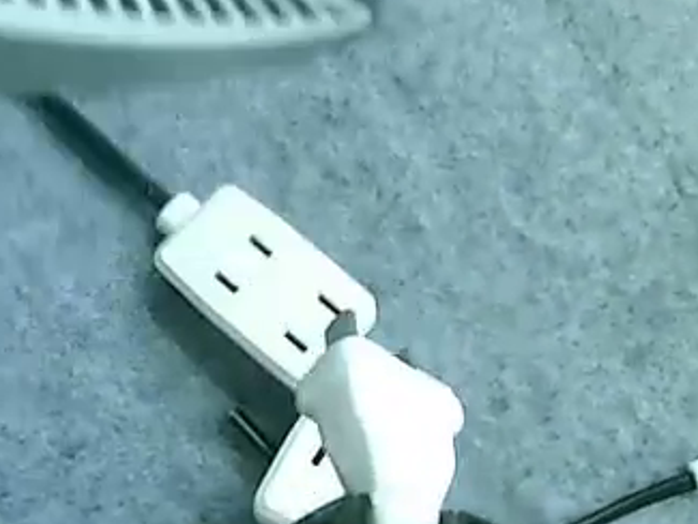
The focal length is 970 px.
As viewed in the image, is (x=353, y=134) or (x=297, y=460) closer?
(x=297, y=460)

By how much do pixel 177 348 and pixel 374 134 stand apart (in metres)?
0.075

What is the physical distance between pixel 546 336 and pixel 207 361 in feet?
0.286

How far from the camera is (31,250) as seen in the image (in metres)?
0.253

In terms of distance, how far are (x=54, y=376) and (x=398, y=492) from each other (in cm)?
13.7

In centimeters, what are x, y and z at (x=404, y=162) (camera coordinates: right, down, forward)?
(1.5, -2.6, 25.9)

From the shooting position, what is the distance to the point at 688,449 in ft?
0.807

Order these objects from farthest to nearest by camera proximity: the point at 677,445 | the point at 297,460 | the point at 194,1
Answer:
1. the point at 677,445
2. the point at 297,460
3. the point at 194,1

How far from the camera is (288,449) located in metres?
0.223

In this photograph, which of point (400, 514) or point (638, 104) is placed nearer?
point (400, 514)

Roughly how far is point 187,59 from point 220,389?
0.450ft

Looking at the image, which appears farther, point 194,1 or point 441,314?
point 441,314

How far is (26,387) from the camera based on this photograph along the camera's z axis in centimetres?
24.6

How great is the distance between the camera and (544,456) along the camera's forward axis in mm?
245

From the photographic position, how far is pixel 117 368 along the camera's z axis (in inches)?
9.75

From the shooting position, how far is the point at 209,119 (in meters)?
0.260

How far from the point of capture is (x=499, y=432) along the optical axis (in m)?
0.246

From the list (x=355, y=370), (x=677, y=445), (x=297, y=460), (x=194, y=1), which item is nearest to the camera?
(x=194, y=1)

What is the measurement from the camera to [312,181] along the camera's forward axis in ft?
0.846

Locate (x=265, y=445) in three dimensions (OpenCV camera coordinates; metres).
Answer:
(-0.021, 0.045, 0.240)

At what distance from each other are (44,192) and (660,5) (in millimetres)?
171

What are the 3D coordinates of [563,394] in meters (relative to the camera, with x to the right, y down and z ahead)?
(0.056, 0.034, 0.248)
